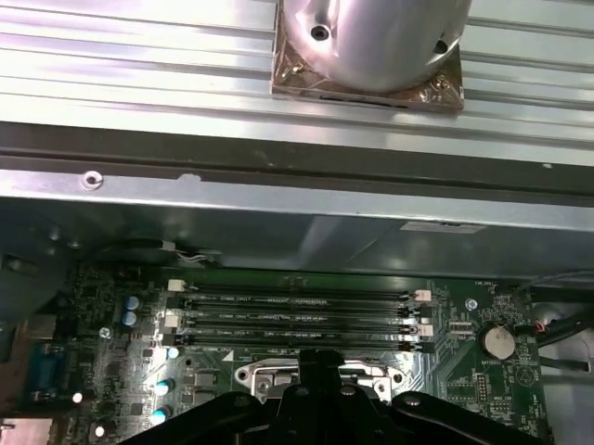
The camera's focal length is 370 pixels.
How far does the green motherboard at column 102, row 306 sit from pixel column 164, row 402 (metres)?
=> 0.068 m
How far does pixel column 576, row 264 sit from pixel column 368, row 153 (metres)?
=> 0.174 m
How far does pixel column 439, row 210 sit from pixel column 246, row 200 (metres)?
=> 0.049 m
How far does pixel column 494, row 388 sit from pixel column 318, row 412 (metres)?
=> 0.180 m
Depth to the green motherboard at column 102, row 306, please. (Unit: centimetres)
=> 22.0 cm
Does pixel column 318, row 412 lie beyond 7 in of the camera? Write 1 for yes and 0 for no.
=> 0
